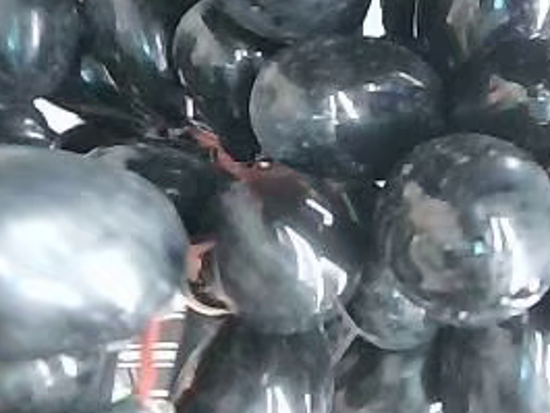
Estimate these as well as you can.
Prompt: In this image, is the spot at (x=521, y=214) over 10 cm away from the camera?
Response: no

